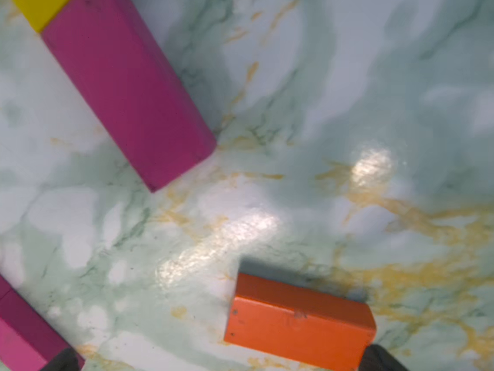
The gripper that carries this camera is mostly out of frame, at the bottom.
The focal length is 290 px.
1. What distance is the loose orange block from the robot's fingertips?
The loose orange block is 0.047 meters away.
